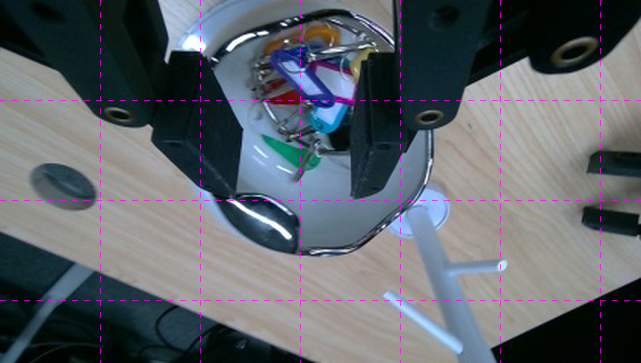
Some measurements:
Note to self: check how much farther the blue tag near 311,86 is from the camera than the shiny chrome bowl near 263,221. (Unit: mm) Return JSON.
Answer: {"result_mm": 24}
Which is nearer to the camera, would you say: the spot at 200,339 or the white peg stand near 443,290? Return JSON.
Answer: {"result": "white peg stand near 443,290"}
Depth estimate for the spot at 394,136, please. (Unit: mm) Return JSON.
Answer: {"result_mm": 76}
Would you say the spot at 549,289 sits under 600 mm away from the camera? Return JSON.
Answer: {"result": true}
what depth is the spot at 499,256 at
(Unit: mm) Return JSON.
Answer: {"result_mm": 357}
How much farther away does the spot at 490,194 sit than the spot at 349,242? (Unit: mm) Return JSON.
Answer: {"result_mm": 116}
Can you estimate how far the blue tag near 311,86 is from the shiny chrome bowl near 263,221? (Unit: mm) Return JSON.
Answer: {"result_mm": 76}
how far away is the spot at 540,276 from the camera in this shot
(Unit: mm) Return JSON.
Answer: {"result_mm": 381}
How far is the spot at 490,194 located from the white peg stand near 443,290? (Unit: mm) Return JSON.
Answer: {"result_mm": 128}
